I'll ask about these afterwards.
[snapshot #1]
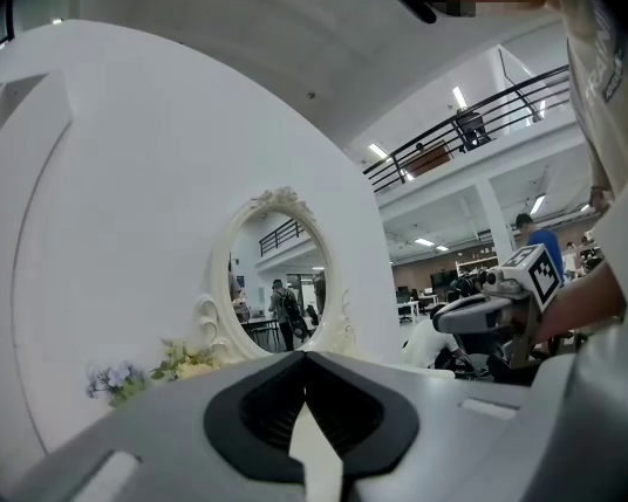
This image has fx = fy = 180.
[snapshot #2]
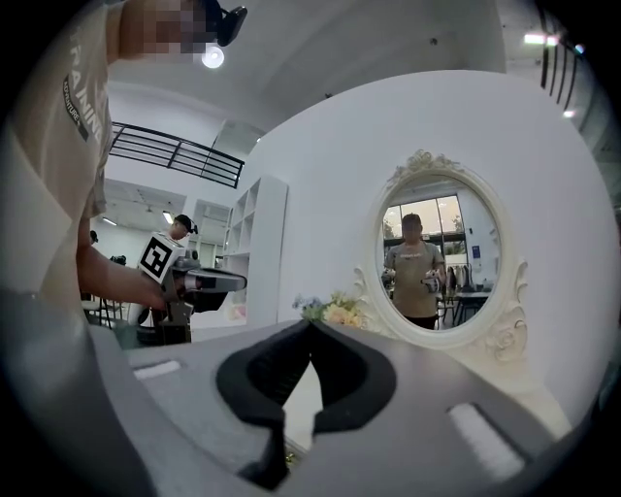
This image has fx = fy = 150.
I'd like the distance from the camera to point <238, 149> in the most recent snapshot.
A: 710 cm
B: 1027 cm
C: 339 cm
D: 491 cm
C
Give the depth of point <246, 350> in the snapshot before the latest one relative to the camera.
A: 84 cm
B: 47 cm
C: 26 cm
B
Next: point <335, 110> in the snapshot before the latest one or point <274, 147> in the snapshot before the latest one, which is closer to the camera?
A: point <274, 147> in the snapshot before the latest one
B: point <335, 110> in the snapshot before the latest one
A
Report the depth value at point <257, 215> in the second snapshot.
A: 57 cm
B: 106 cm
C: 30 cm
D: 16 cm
B
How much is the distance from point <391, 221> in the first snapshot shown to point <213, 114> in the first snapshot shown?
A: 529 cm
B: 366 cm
B
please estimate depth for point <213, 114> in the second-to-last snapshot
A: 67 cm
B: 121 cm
A
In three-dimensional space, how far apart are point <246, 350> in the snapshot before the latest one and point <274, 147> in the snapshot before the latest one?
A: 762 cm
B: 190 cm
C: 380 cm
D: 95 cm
D
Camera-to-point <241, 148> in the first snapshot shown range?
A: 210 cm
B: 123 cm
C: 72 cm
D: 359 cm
C
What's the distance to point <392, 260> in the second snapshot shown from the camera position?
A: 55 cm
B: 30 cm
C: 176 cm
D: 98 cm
A
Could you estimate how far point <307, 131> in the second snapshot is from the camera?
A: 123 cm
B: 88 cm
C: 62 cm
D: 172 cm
A
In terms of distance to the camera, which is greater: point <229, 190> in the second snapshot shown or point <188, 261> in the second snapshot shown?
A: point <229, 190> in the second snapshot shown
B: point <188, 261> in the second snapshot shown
A
